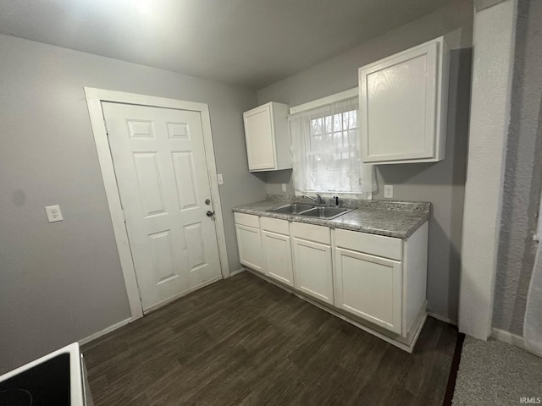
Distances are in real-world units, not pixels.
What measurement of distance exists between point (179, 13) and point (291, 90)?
1427 millimetres

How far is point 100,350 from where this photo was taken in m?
1.81

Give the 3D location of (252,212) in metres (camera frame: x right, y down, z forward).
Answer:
(-0.20, 0.11, 2.49)

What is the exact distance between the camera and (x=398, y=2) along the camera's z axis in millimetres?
1464

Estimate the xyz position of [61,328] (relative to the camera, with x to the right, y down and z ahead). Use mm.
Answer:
(-1688, 1013, 1787)

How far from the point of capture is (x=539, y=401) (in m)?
1.16

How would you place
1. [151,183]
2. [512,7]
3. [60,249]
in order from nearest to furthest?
[512,7]
[60,249]
[151,183]

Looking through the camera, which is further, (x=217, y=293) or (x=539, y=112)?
(x=217, y=293)

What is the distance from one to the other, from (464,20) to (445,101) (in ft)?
1.76

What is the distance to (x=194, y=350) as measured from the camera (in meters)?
1.73

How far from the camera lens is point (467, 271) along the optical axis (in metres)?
1.56

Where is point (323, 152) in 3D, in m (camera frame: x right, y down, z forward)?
(0.55, -0.53, 2.32)

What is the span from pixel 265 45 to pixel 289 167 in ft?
4.03

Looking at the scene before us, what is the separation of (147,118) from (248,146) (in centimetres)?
114

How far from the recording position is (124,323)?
209 centimetres

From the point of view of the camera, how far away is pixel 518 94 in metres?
1.34

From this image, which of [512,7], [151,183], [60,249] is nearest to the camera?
[512,7]

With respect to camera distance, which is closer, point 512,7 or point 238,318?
point 512,7

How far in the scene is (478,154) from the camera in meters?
1.42

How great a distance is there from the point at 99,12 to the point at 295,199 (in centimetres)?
225

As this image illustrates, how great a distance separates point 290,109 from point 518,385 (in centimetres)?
276

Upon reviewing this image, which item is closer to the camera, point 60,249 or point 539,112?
point 539,112

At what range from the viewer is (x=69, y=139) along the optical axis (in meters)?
1.76
